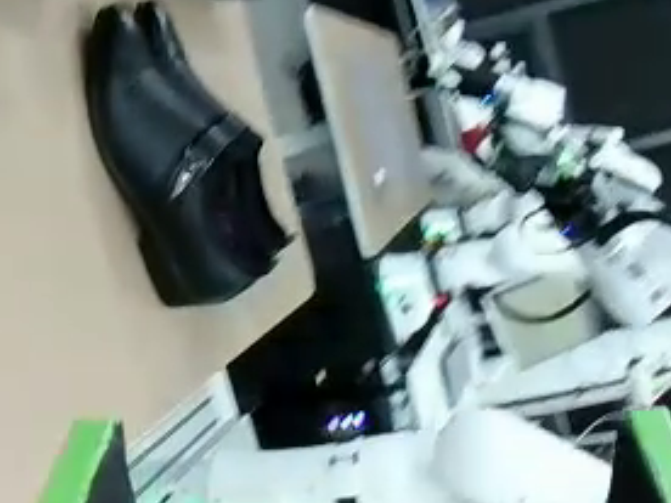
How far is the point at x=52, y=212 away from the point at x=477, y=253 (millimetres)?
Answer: ~1596 mm
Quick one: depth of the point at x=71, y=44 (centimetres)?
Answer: ~70.4 cm
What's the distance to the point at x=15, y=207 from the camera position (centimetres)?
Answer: ~58.5 cm
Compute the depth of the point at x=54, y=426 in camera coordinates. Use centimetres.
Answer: ~57.3 cm
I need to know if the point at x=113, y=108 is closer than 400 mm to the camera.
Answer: no
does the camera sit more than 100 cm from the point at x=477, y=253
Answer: yes
